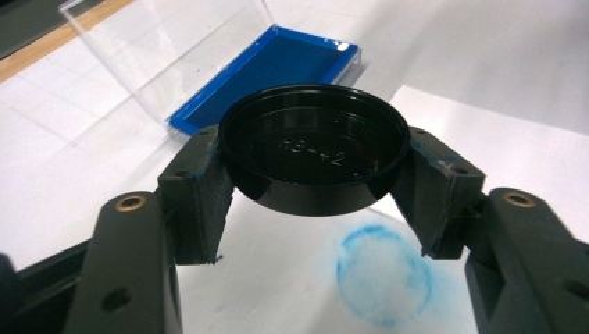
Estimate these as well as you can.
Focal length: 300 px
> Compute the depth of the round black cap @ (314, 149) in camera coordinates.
The round black cap @ (314, 149) sits about 0.093 meters away.
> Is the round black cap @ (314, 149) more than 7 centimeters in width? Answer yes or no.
no
